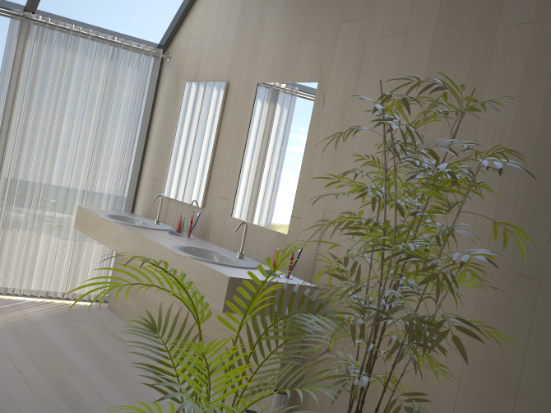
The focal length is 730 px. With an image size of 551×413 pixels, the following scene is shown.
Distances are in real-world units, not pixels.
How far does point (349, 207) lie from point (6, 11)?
9.90ft

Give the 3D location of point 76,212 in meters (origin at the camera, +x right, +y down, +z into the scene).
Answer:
(-1.55, 0.05, 5.60)

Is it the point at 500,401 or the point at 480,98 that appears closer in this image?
the point at 500,401

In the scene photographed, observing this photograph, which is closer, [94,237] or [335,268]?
[335,268]

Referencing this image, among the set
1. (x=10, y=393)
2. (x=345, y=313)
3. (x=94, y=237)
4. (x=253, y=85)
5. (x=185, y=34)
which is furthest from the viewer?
(x=185, y=34)

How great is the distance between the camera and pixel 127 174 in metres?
5.74

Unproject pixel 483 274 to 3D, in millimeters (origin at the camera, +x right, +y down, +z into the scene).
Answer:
(821, 266, 2916)

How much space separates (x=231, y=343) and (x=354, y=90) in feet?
5.16

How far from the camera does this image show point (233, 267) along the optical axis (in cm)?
382

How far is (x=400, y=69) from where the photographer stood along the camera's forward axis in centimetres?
349

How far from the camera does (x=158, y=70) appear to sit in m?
5.74

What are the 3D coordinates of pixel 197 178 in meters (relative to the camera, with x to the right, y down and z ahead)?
(-0.54, -0.20, 5.03)

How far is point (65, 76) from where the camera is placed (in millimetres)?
5421

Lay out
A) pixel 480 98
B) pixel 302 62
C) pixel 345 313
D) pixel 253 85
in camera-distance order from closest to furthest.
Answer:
pixel 345 313 < pixel 480 98 < pixel 302 62 < pixel 253 85

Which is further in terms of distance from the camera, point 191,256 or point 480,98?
point 191,256

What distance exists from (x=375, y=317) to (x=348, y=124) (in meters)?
1.53

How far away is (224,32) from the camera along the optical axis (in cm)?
505

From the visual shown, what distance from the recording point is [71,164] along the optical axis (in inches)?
216

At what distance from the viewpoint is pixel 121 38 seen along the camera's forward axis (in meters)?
5.68

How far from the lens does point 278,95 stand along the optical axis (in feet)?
14.3

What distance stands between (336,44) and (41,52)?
2.44 m

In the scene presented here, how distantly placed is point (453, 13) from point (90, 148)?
3.23 m

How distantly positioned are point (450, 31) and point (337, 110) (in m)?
0.80
